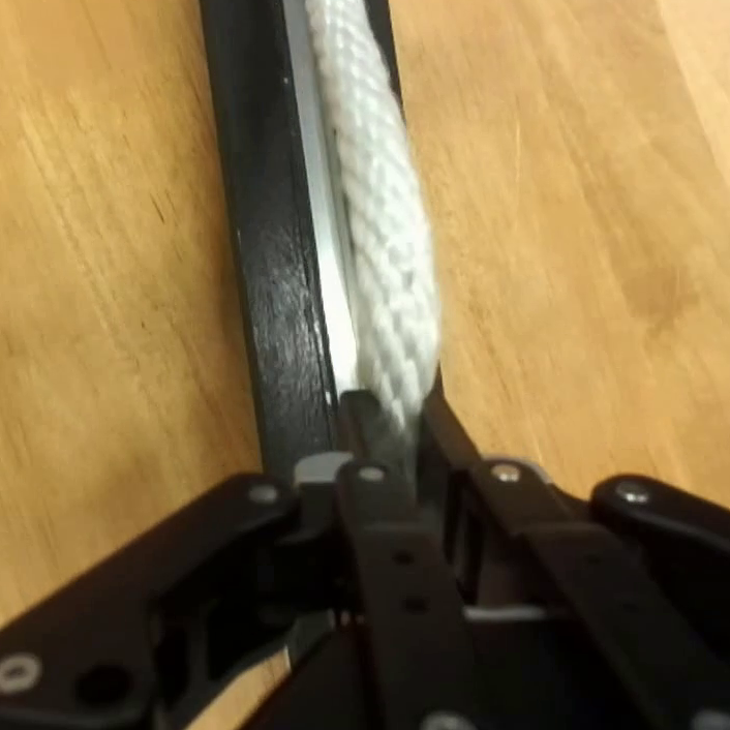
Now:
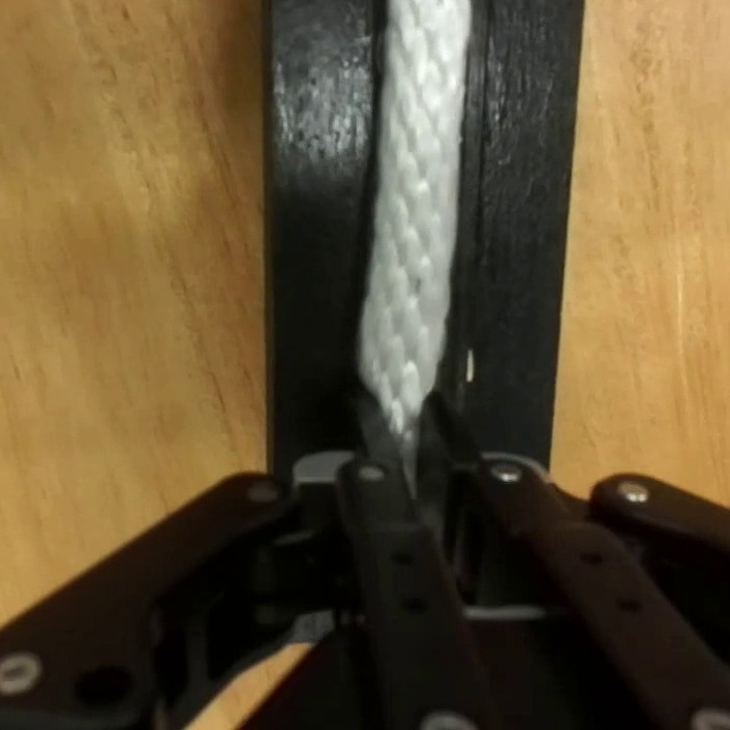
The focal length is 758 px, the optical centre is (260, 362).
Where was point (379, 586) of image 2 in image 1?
on the gripper
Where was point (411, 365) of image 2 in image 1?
moved
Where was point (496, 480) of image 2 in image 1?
on the gripper
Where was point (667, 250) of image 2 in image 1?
[523, 428]
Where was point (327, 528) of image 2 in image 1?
on the gripper
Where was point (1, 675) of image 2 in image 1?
on the gripper
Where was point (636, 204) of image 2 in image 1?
[495, 400]
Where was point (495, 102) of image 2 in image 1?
hidden
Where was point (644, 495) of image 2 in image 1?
on the gripper
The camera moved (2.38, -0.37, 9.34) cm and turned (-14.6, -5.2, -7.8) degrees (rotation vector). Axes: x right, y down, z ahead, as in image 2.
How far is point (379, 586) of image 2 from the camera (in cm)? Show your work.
In image 1: it moves with the camera, so can't triangulate
Depth by eye ≈ 9.1 cm
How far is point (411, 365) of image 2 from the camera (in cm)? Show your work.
In image 1: it moved, so can't triangulate
Depth by eye ≈ 15.7 cm
